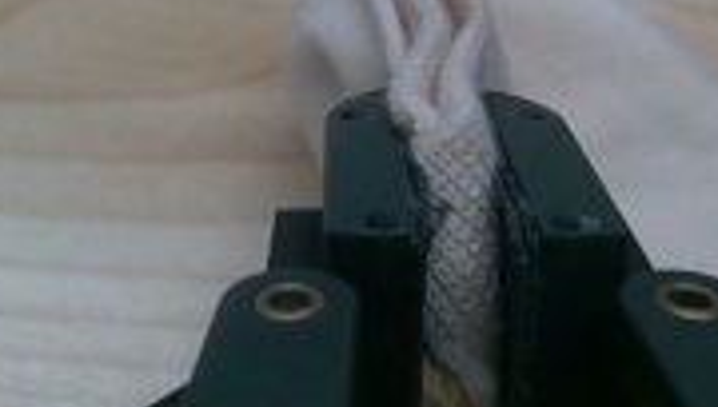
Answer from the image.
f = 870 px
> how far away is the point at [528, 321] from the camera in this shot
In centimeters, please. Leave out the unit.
7.9
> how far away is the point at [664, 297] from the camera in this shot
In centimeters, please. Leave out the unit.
7.4
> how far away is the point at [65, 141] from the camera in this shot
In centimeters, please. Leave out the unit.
14.0
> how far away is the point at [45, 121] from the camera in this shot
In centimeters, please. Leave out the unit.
14.2
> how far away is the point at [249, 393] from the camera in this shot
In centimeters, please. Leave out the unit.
6.3
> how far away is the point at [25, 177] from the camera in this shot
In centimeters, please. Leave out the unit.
13.7
